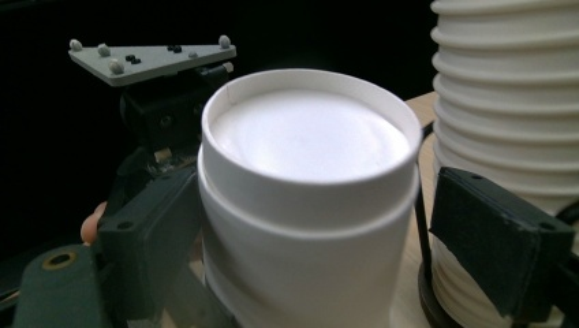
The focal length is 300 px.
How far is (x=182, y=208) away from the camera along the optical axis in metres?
0.079

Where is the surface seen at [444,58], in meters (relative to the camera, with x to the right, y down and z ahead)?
(0.073, -0.050, 0.138)

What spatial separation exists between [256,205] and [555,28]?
116 millimetres

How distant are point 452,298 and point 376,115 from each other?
0.163 m

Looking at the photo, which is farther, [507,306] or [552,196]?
[552,196]

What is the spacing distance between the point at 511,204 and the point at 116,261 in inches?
3.61

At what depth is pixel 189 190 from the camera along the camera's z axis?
83 mm

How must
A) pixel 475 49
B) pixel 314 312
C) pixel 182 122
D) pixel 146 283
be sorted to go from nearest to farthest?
pixel 146 283
pixel 314 312
pixel 475 49
pixel 182 122

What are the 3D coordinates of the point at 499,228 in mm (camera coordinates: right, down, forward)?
(50, 16, 70)

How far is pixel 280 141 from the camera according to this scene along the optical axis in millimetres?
80

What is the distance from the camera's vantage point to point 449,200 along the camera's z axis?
0.087 meters

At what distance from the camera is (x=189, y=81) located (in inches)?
6.60

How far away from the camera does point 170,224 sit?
2.85 inches

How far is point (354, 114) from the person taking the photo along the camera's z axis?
0.295 feet

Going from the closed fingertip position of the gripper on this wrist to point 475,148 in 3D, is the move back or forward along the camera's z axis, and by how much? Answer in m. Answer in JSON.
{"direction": "forward", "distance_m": 0.022}

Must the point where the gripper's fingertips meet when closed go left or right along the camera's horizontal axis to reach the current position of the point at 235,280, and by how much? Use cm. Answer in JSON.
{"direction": "left", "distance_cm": 2.4}

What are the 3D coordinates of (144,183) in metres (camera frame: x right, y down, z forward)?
(-0.077, 0.011, 0.158)

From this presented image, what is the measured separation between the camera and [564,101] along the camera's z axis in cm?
10.6

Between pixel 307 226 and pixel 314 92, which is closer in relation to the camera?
pixel 307 226

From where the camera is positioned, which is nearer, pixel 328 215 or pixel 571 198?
pixel 328 215

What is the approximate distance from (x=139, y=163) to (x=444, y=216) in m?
0.153

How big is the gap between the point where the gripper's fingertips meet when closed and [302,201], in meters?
0.048

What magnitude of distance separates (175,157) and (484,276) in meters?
0.151

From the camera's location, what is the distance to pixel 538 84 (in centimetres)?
10.6

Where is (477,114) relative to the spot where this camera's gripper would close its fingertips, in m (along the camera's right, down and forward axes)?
(0.073, -0.028, 0.015)

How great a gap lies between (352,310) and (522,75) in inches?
4.08

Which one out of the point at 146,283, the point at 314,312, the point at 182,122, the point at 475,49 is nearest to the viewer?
the point at 146,283
